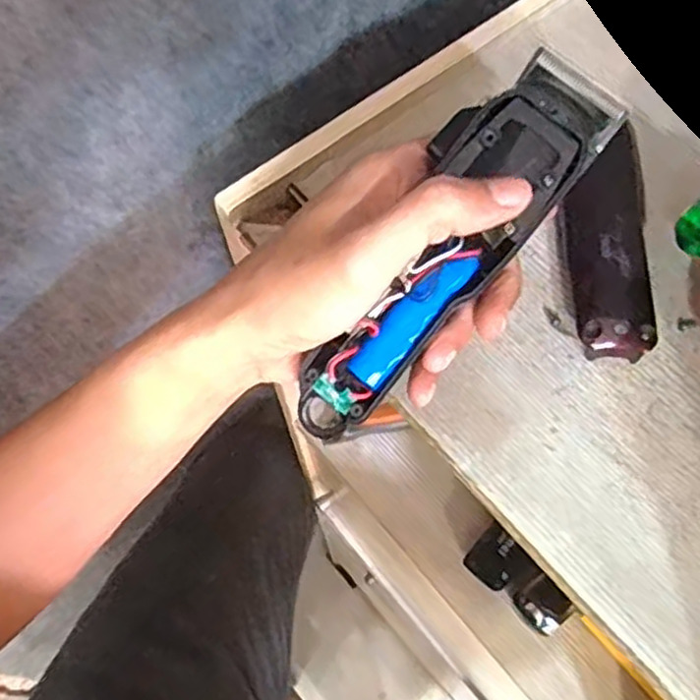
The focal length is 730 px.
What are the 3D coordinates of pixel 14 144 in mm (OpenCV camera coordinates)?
(-178, -109, 389)

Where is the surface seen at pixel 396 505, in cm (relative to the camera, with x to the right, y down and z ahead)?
(3.7, 12.5, 58.7)

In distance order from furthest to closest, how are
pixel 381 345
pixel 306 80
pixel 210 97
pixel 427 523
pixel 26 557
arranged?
pixel 427 523 → pixel 306 80 → pixel 210 97 → pixel 26 557 → pixel 381 345

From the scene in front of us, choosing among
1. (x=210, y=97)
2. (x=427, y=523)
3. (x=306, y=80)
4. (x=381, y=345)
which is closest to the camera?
(x=381, y=345)

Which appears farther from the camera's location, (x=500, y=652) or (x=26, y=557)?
(x=500, y=652)

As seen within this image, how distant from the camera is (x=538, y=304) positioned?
34.4cm

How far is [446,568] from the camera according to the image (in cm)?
55.9

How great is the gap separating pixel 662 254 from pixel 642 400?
75mm

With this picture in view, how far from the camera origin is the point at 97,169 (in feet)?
1.429

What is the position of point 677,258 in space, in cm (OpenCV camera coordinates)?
(15.5, -4.3, 34.6)

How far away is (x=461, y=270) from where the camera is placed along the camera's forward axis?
292 mm

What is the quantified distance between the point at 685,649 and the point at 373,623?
0.918 metres

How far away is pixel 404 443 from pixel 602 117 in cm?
35.2

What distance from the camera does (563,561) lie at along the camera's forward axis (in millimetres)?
296

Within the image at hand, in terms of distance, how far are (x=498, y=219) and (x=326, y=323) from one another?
2.90 inches

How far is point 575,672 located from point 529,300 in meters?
0.320

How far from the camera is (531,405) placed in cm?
32.3

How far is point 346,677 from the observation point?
1.122 meters

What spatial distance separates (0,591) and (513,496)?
0.787ft

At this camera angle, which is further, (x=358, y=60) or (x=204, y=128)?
(x=358, y=60)

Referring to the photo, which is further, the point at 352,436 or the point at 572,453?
the point at 352,436

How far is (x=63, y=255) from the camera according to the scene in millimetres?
470

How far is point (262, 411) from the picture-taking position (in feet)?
2.766
